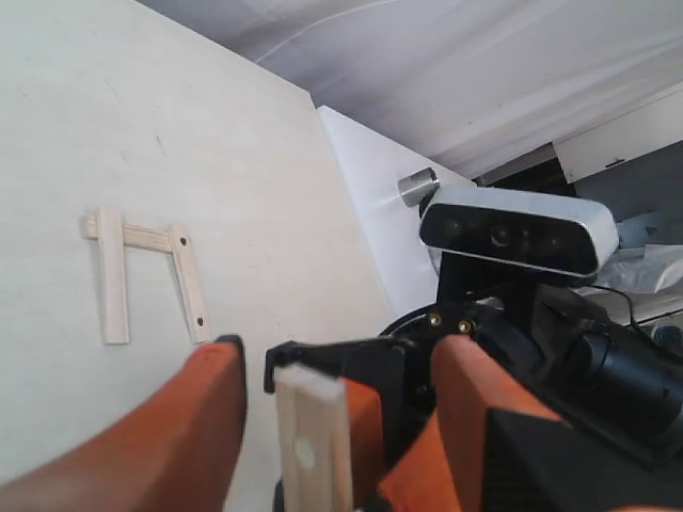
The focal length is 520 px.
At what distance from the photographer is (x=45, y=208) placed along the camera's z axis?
391 millimetres

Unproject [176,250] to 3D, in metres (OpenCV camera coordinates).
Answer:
(-0.150, 0.017, 0.482)

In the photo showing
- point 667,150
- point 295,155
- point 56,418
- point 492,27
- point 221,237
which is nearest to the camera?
point 56,418

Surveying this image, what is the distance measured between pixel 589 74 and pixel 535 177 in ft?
11.35

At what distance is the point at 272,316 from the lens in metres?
0.59

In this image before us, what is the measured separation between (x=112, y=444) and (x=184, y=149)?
20.94 inches

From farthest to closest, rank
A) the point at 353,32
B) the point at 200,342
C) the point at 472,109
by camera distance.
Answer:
the point at 472,109, the point at 353,32, the point at 200,342

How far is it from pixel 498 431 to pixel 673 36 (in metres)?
1.76

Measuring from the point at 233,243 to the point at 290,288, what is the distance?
0.11 metres

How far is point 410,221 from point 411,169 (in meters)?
0.25

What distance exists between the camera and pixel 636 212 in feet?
14.93

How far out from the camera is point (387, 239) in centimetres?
102.7

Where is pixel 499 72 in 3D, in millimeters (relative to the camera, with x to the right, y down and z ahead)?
(414, -413, 1368)

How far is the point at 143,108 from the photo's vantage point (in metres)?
0.54

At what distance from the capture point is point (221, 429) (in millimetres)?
98

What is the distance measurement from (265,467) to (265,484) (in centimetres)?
1.4

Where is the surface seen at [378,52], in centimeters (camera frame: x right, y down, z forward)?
(7.9, -37.2, 109.6)

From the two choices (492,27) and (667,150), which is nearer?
(492,27)

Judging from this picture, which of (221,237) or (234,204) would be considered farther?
(234,204)

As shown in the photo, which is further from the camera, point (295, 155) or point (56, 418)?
point (295, 155)

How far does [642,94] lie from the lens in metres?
1.89

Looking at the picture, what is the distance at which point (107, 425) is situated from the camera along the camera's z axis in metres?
0.36

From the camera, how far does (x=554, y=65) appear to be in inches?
56.39
